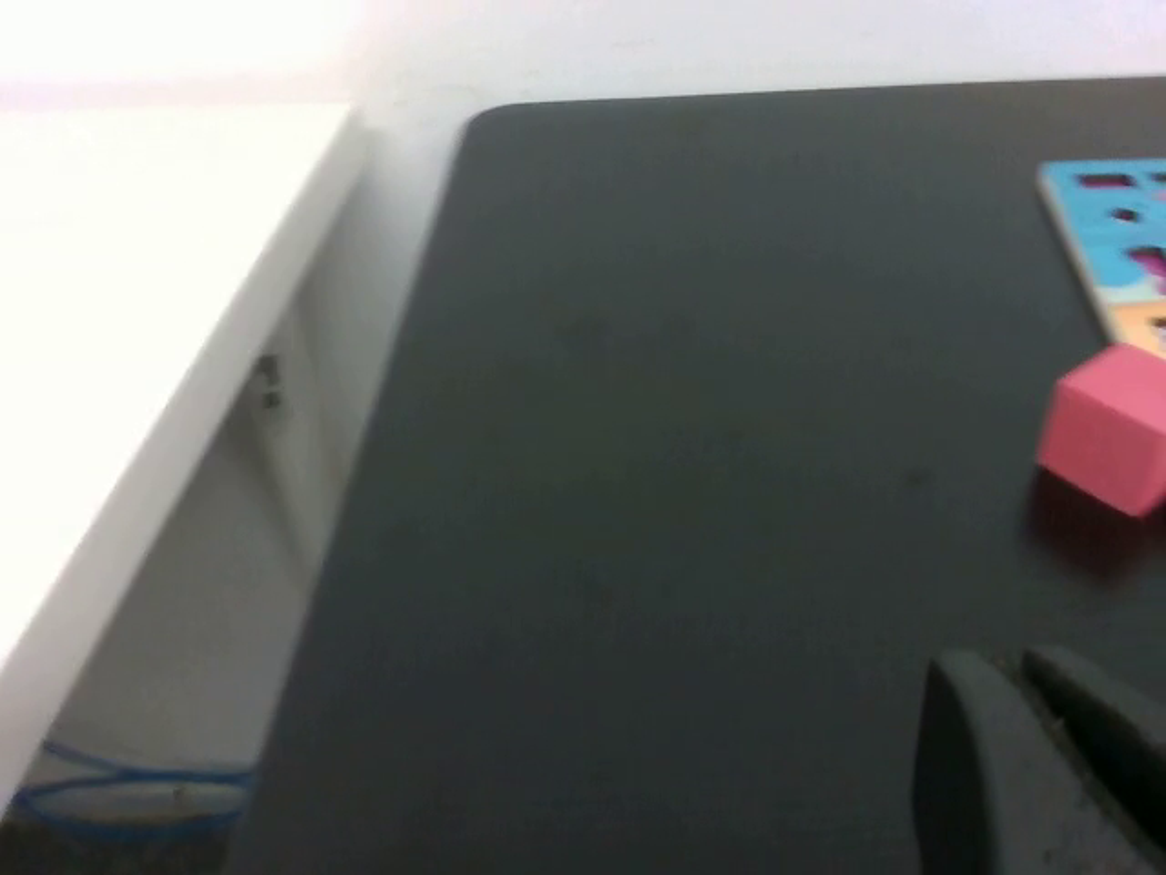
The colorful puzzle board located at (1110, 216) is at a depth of 494 millimetres.
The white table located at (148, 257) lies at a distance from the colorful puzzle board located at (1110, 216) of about 436 millimetres.
